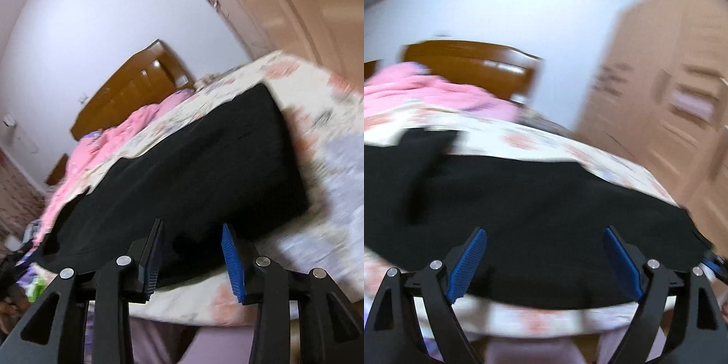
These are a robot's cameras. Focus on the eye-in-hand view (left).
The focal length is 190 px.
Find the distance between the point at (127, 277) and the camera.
2.9 inches.

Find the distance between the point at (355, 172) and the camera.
4.1 inches.

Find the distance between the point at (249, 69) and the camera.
16.9 inches.

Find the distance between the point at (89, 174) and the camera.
34.7 inches.

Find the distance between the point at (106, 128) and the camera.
82.6 inches.

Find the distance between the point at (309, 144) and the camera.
6.1 inches.

